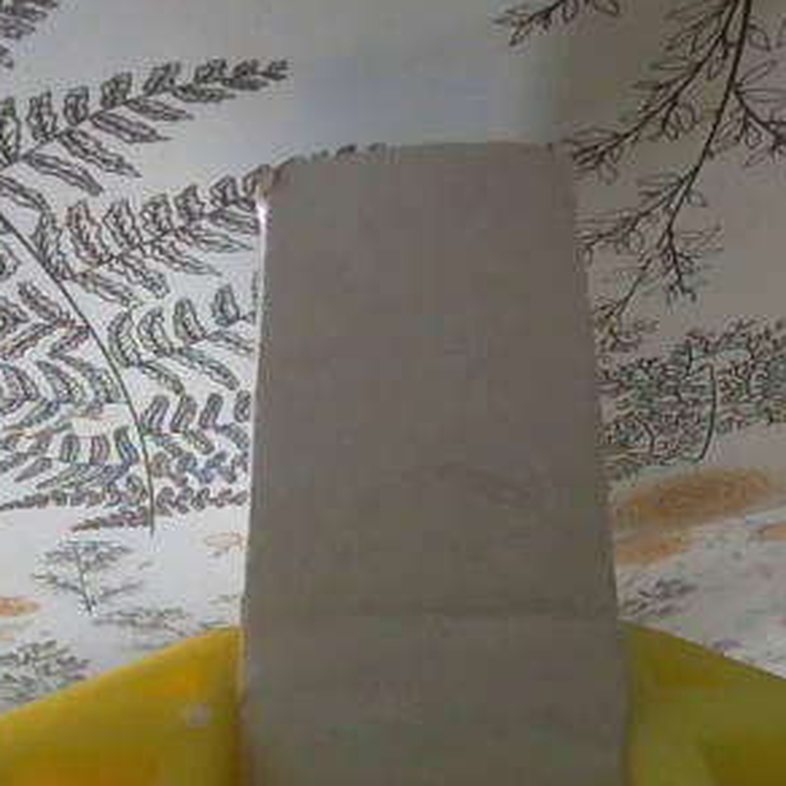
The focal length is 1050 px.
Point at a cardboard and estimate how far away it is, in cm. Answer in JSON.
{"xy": [434, 784], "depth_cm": 7.5}
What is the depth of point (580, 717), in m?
0.076
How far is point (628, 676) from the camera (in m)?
0.079
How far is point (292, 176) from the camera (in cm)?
9.5
